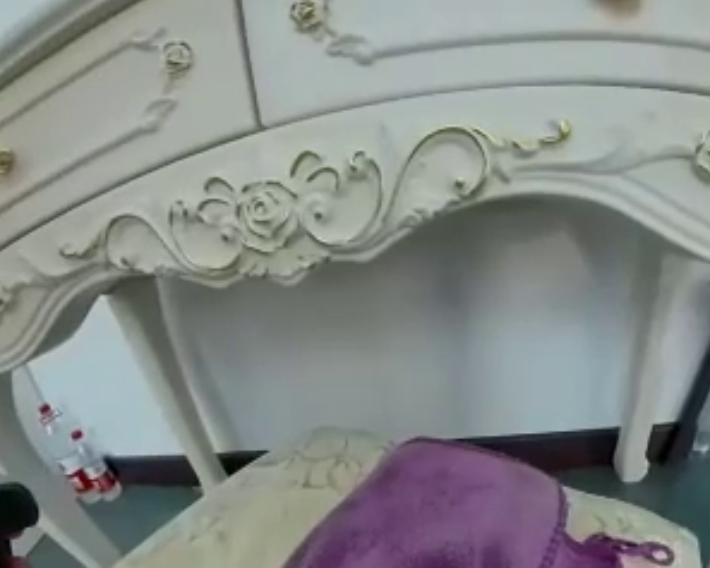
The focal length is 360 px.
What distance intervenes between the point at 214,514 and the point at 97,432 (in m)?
1.013

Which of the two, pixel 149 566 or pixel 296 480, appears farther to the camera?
pixel 296 480

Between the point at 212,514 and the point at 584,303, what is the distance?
0.662 meters

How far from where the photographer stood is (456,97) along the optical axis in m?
0.192

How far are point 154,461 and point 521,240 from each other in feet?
3.316

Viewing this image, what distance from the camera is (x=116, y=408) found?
833 millimetres

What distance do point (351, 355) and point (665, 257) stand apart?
568mm

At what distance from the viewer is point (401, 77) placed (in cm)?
19.9

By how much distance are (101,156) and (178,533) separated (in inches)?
9.65

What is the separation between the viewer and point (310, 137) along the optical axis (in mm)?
213

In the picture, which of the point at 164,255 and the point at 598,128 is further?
the point at 164,255

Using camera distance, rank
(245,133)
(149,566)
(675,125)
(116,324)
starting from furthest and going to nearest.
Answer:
(116,324), (245,133), (675,125), (149,566)

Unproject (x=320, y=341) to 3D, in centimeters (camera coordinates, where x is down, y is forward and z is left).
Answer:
(10.8, 69.8, 6.8)

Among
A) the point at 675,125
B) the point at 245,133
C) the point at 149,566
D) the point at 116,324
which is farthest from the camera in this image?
the point at 116,324

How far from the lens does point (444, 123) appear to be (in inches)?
7.65

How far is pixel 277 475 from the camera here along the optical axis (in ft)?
0.576

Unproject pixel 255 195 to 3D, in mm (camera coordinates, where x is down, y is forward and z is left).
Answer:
(-53, 218, 57)

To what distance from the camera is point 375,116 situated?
0.670 ft

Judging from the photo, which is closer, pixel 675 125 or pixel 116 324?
pixel 675 125

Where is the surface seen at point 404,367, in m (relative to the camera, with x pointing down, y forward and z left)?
(0.158, 0.680, -0.094)

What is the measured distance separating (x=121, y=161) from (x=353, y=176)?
159mm

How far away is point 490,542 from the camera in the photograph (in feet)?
0.249

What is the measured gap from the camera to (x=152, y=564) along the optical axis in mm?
124
